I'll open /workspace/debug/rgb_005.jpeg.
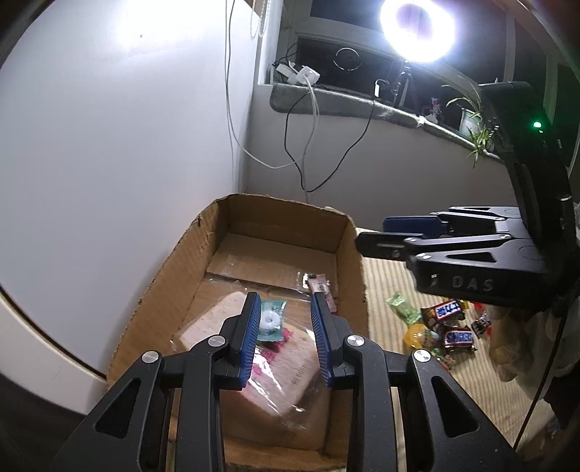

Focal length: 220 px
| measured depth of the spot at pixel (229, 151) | 42.8 centimeters |
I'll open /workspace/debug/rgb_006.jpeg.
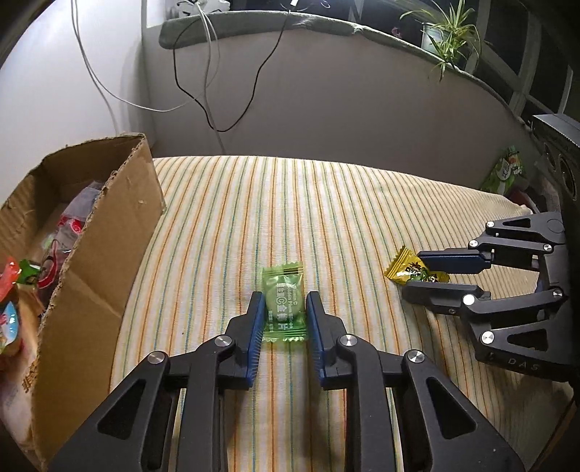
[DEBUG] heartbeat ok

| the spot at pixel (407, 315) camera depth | 12.3 centimeters |
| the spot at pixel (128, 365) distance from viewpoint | 8.6 centimeters |
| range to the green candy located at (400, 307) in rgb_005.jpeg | 23.7 centimeters |
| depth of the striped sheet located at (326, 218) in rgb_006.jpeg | 16.7 centimeters |
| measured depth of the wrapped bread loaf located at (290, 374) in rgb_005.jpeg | 13.7 centimeters |
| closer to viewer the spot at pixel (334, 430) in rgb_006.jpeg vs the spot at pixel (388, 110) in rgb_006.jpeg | the spot at pixel (334, 430) in rgb_006.jpeg |
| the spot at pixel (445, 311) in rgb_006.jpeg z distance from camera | 10.1 centimeters |
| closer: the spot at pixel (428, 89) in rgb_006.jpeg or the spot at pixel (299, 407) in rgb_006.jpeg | the spot at pixel (299, 407) in rgb_006.jpeg |
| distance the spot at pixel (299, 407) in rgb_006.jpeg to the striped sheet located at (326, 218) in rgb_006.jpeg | 13.0 centimeters |
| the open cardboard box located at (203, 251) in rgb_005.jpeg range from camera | 23.8 centimeters |
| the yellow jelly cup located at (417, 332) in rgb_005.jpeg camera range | 20.0 centimeters |
